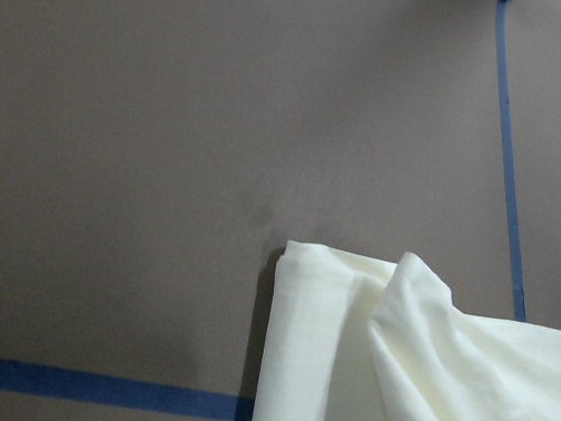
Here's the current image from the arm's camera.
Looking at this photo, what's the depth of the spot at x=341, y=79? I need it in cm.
About 30 cm from the camera.
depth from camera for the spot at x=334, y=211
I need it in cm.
It's about 27 cm away.
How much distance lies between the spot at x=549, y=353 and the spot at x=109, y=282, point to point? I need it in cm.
Around 25 cm.
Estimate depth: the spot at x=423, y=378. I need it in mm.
Maybe 244 mm.
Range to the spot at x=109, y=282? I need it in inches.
Approximately 8 in.
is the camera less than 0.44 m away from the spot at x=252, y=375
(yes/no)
yes
